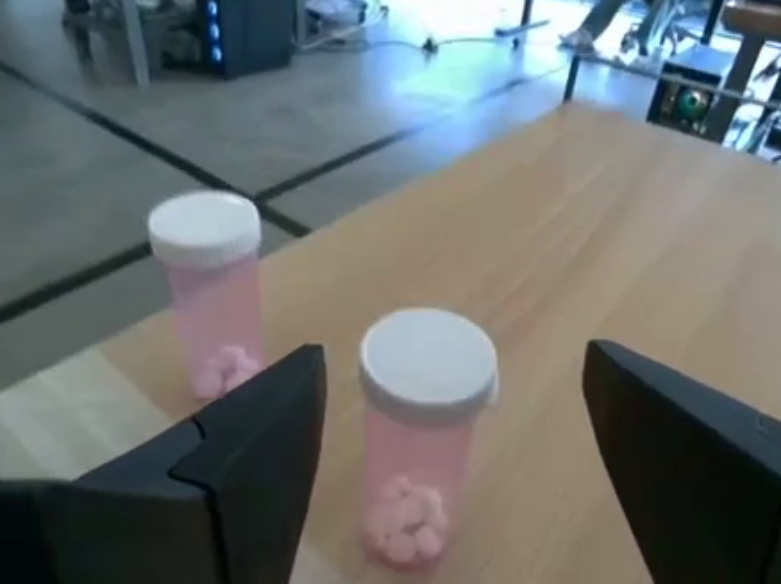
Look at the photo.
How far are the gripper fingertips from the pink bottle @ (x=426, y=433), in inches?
It's 0.5 inches.

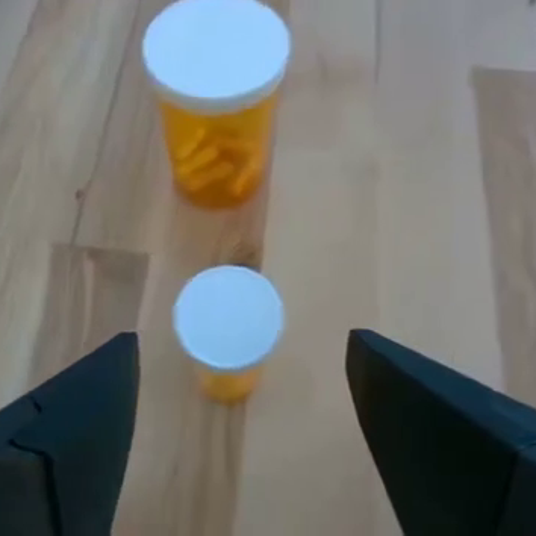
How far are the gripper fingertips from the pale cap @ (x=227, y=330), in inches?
It's 0.5 inches.

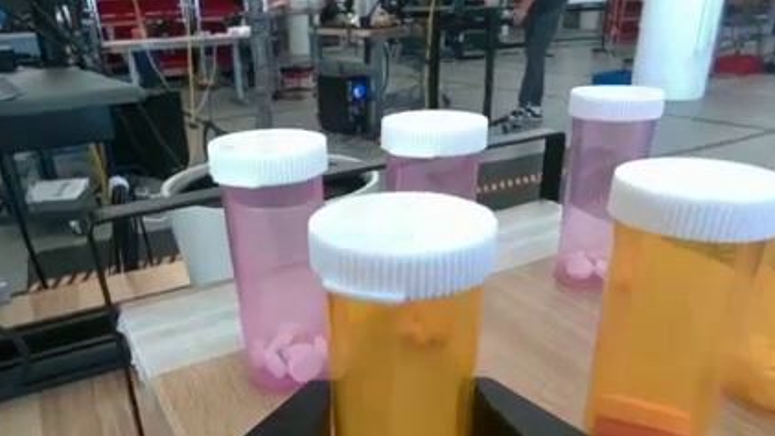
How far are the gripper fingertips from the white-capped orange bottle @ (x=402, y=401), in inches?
It's 0.8 inches.

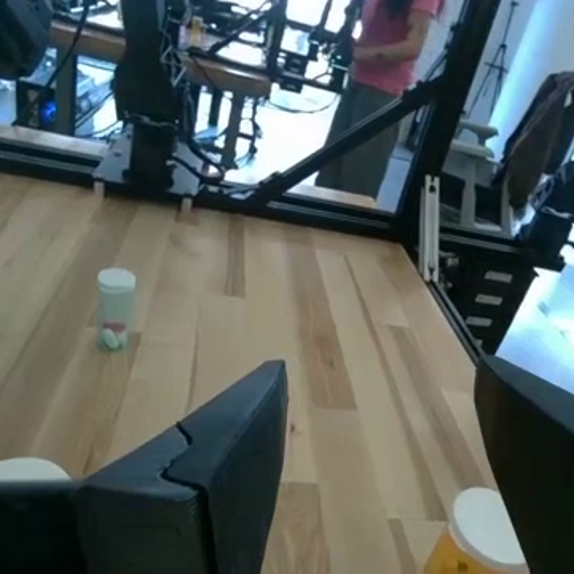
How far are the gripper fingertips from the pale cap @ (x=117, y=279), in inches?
It's 12.6 inches.

